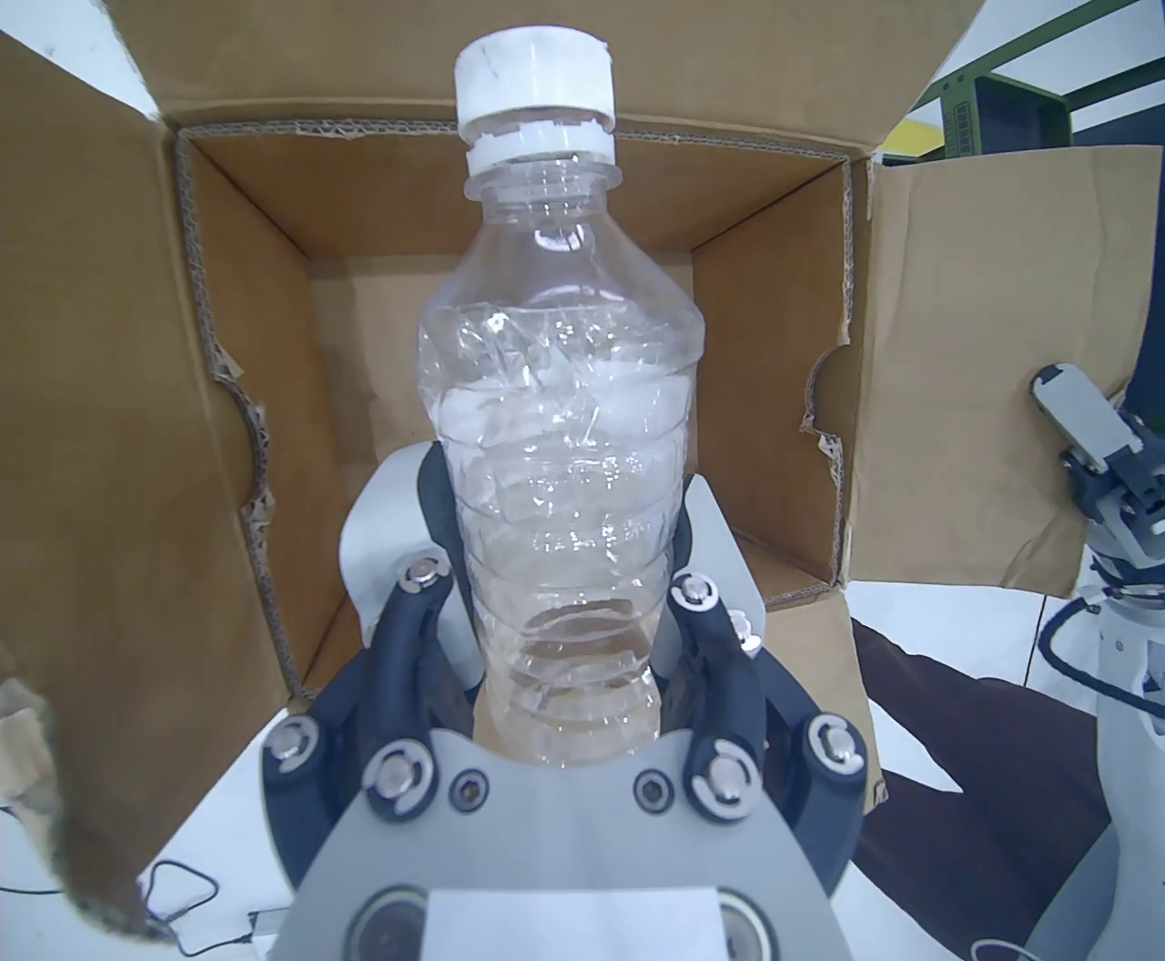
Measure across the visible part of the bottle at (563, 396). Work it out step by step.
Real span ≈ 6.7 cm
Opposite edges: (418, 380), (688, 411)
Span in pixels = √((688 − 418)² + (411 − 380)²) = 272 px
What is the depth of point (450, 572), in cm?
9.8
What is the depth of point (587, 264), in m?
0.10
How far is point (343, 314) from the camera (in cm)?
31.3
